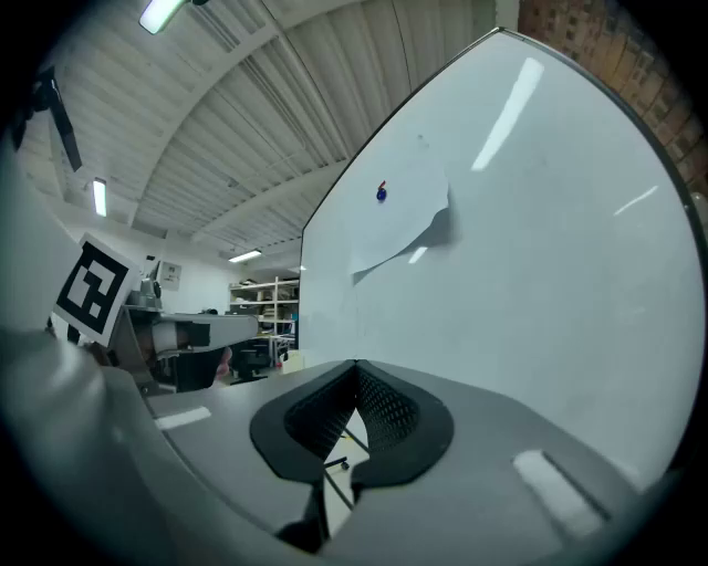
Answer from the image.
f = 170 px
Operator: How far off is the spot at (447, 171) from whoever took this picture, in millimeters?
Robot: The spot at (447, 171) has a depth from the camera of 238 mm.
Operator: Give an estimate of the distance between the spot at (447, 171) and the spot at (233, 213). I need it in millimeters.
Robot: The straight-line distance between the spot at (447, 171) and the spot at (233, 213) is 3204 mm.
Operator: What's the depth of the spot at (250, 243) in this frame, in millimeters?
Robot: The distance from the camera to the spot at (250, 243) is 3523 mm.
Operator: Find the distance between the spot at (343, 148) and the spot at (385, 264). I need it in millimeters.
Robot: Going straight from the spot at (343, 148) to the spot at (385, 264) covers 1637 mm.
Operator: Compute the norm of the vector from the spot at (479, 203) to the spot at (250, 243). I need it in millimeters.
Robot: The real-world distance between the spot at (479, 203) and the spot at (250, 243) is approximately 4315 mm.
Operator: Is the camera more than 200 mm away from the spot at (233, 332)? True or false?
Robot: false
